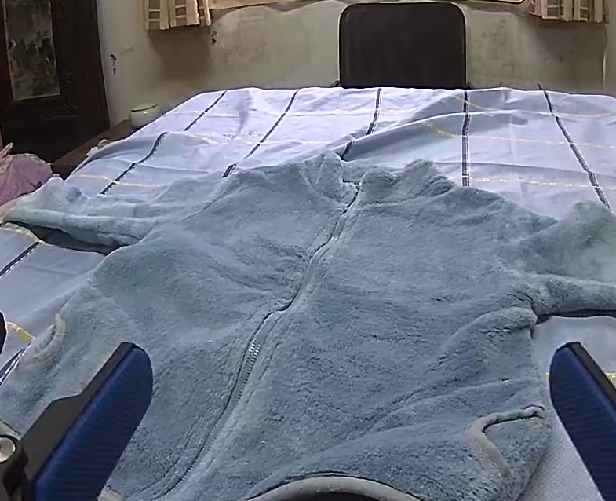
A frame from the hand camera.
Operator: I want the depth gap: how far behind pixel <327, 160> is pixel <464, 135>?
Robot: About 14.4 cm.
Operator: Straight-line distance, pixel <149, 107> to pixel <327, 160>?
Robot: They're about 147.7 cm apart.
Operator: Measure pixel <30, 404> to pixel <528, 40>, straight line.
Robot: Close to 163.5 cm.
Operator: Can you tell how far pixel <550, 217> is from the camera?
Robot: It's 42.2 cm away.
